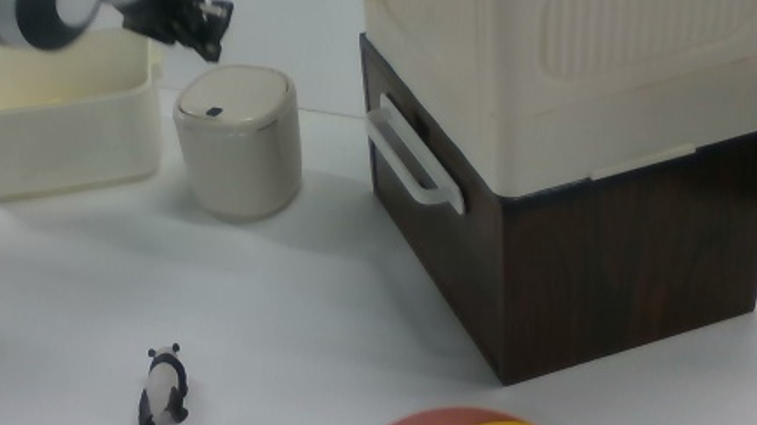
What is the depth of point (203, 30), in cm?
108.6
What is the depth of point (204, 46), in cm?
108.9
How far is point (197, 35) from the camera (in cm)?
107.1
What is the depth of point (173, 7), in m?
1.00
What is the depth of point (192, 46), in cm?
110.4
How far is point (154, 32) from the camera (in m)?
1.09
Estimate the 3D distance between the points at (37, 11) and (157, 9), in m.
0.18
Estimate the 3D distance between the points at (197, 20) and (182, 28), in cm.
1.8
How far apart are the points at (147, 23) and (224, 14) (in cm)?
7.7
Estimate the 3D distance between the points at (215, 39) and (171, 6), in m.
0.08
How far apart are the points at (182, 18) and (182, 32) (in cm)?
2.2
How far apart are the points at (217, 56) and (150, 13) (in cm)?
14.4
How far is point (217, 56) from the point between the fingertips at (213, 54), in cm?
1.4
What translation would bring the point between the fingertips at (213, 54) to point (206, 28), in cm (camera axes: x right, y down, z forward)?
-0.4, -2.1, -5.1
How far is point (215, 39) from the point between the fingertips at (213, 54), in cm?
6.8
